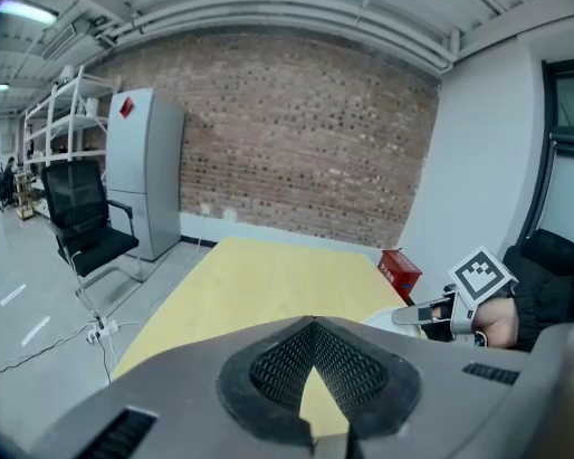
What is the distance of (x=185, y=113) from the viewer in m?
1.385

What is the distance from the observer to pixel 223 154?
152.4 cm

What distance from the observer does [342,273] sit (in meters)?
0.523

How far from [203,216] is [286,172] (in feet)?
3.247

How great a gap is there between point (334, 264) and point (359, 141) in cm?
135.9

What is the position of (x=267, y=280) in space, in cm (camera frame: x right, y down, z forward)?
(-5.5, 13.9, 44.7)

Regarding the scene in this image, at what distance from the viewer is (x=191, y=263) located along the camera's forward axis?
5.009 feet

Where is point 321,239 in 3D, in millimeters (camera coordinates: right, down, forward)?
(361, 107, 1758)

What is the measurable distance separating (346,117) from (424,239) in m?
1.389

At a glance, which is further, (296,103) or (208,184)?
(208,184)

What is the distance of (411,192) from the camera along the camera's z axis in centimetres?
150.0

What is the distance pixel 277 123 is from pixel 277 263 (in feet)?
4.518

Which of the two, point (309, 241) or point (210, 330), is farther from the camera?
point (309, 241)

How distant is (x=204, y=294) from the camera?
1.207 feet

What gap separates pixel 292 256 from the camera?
1.913ft

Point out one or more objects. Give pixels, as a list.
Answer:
- black office chair (86,235)
- grey cabinet (143,173)

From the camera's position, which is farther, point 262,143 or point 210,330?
point 262,143

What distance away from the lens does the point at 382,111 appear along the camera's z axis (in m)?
1.262
